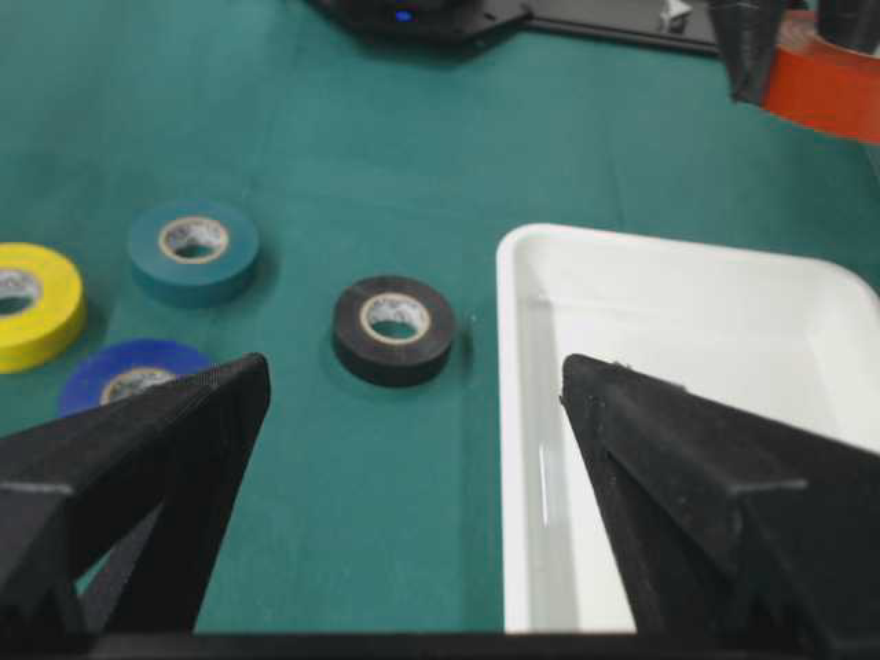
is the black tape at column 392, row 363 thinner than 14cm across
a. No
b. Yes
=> b.
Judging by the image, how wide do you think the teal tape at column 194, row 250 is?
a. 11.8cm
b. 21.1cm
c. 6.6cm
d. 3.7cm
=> c.
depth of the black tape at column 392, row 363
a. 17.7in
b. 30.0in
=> a.
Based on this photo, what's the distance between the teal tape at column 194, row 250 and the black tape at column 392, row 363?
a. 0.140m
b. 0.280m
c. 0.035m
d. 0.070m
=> a.
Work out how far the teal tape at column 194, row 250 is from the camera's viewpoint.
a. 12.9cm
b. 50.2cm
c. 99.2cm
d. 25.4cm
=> b.
